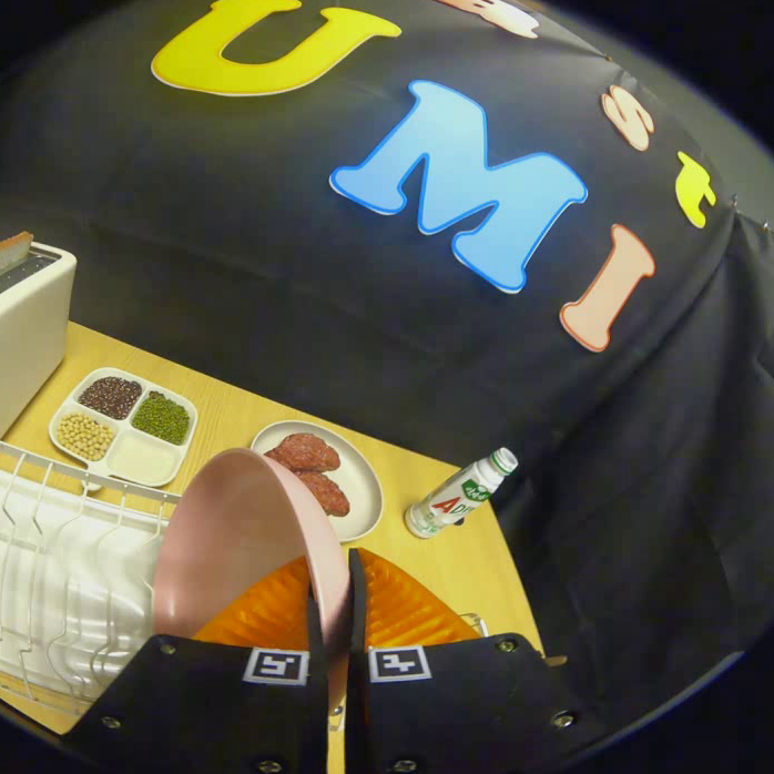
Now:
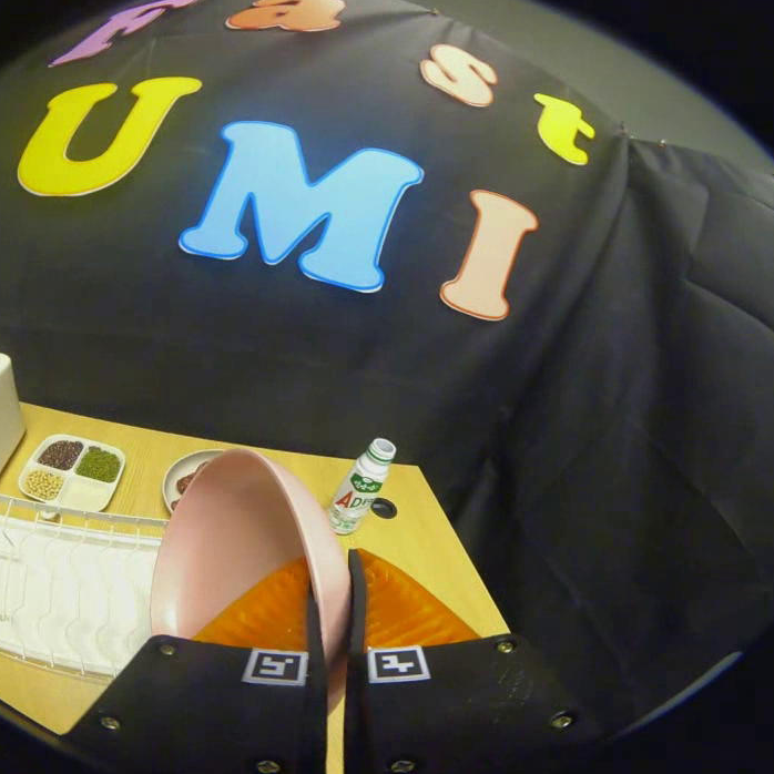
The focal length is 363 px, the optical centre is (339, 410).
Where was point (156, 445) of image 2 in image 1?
[234, 404]
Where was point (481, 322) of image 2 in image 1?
[583, 349]
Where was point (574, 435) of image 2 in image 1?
[623, 472]
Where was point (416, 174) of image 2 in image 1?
[581, 193]
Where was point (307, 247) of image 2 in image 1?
[465, 228]
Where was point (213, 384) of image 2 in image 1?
[311, 348]
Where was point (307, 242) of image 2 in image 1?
[467, 223]
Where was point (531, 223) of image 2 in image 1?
[650, 269]
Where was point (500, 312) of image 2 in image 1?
[601, 344]
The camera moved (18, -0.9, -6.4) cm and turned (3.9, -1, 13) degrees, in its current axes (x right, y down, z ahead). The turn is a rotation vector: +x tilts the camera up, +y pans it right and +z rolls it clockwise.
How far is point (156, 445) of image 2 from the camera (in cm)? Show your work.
Match in image 1: (234, 404)
Lens distortion: too large to triangulate
Depth ≈ 61.9 cm
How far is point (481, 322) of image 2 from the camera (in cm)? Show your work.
Match in image 1: (583, 349)
Lens distortion: too large to triangulate
Depth ≈ 68.9 cm
